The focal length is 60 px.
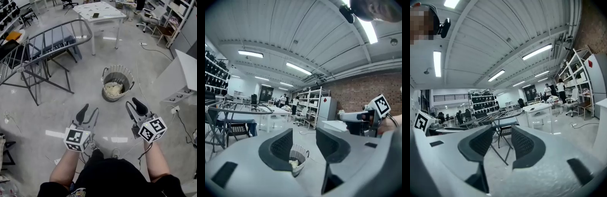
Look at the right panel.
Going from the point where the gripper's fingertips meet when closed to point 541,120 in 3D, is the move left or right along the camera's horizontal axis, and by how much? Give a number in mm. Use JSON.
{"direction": "right", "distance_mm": 1421}

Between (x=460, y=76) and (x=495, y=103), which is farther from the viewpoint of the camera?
(x=495, y=103)

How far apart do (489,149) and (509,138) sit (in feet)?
2.249

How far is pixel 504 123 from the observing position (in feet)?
4.137

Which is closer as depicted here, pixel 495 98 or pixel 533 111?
pixel 533 111

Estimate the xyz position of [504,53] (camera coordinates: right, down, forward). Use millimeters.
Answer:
(-115, -1780, 1915)

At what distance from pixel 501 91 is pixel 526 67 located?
9.251 ft

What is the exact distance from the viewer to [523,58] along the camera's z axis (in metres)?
2.020

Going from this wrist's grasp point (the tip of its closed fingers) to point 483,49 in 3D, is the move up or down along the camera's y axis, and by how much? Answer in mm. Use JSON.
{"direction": "up", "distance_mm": 1682}

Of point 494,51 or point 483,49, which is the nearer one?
point 483,49

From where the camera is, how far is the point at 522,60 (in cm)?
264.9

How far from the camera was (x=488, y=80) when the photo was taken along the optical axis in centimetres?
317.0

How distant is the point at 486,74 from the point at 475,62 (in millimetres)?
1025

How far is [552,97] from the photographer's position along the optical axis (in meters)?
2.287

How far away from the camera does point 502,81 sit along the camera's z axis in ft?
14.658

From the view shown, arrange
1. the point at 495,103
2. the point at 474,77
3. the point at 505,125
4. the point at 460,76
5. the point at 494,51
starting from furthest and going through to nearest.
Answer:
the point at 495,103
the point at 474,77
the point at 460,76
the point at 494,51
the point at 505,125

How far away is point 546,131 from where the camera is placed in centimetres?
144.3

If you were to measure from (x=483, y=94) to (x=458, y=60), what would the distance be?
8.817 feet

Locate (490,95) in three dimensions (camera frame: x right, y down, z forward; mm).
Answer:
(-1368, -186, 4179)

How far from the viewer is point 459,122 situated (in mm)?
2156

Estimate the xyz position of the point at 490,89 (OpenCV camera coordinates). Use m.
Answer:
(-1.542, -0.770, 4.687)

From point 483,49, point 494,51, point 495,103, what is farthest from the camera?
point 495,103

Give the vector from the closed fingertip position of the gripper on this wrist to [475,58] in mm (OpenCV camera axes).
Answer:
(-1186, -1563, 1582)

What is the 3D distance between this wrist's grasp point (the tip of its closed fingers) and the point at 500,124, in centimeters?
127.1

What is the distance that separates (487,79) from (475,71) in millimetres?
1208

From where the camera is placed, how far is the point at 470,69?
2.129m

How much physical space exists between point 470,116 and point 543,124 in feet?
13.530
